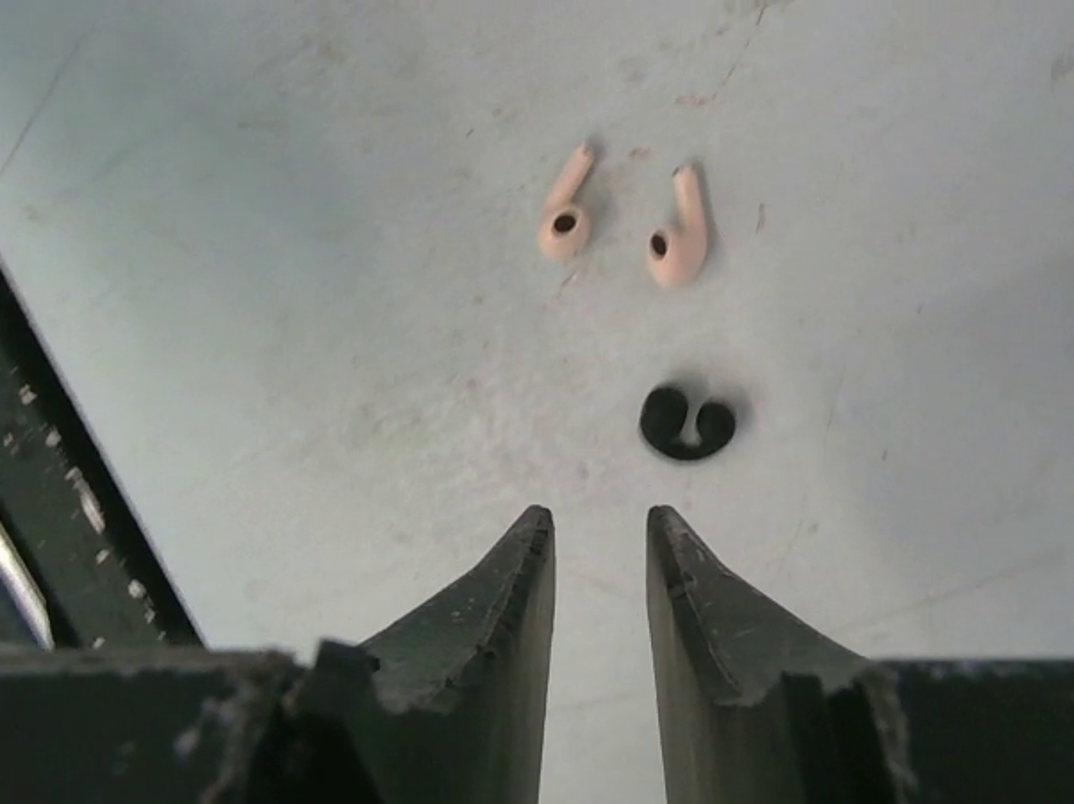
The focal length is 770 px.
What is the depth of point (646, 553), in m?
0.237
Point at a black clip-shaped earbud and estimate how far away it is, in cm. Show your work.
Pixel: (664, 410)
Edges: (641, 413), (729, 441)
Size in pixels = √((729 - 641)² + (441 - 413)²) = 92 px
Actual size ≈ 2.6 cm
Depth = focal length · actual size / size in pixels = 770 · 2.6 / 92 = 21.8 cm
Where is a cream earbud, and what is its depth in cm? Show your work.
Pixel: (675, 245)
Edges: (677, 170), (677, 284)
Size in pixels = 284 - 170 = 114 px
Actual size ≈ 3.0 cm
Depth = focal length · actual size / size in pixels = 770 · 3.0 / 114 = 20.3 cm
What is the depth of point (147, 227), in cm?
24.9
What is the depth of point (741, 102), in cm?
19.9
